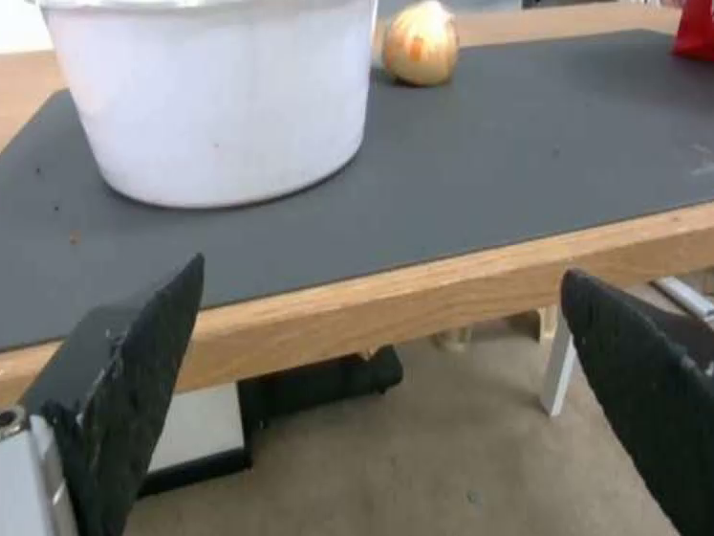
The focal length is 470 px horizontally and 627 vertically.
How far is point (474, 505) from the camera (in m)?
1.042
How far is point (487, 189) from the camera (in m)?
0.299
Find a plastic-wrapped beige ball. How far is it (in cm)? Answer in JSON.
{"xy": [420, 37], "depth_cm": 44.3}
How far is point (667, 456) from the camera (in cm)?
8.9
